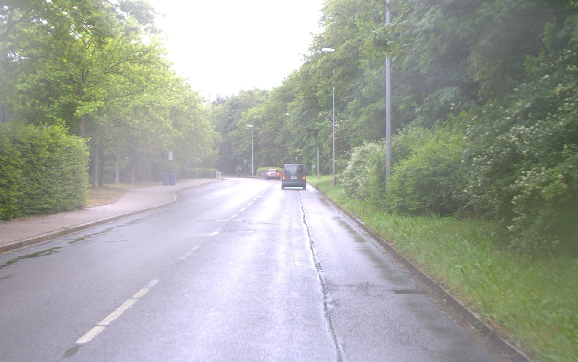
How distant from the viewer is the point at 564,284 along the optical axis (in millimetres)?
10141

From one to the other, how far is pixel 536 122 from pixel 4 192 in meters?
15.7

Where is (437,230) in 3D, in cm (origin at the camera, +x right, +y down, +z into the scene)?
(258, 91, 1772)

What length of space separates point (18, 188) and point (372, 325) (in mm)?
18208

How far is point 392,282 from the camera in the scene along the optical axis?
45.0 feet

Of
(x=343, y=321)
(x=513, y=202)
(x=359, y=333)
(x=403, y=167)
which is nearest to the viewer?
(x=359, y=333)

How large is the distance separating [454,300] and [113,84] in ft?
125

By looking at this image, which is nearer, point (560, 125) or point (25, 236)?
point (560, 125)

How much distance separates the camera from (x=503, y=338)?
8.90 m

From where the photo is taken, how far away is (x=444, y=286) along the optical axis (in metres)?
12.8

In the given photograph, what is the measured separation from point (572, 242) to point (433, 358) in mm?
5145

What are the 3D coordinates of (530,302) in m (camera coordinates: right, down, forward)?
(2.24, 1.14, 9.49)

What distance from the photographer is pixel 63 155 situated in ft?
101

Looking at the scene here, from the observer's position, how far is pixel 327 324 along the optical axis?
32.8 ft

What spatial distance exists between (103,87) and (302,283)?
35333mm

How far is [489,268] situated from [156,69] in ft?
134

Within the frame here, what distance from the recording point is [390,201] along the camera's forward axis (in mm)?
27480

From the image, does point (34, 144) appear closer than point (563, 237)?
No

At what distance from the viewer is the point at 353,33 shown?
194 feet

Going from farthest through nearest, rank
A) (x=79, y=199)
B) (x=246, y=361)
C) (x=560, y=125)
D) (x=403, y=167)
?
1. (x=79, y=199)
2. (x=403, y=167)
3. (x=560, y=125)
4. (x=246, y=361)

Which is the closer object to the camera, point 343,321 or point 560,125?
point 343,321

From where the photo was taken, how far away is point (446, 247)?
49.6 feet

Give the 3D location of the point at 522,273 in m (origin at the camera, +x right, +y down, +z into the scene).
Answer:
(2.56, 1.03, 11.21)
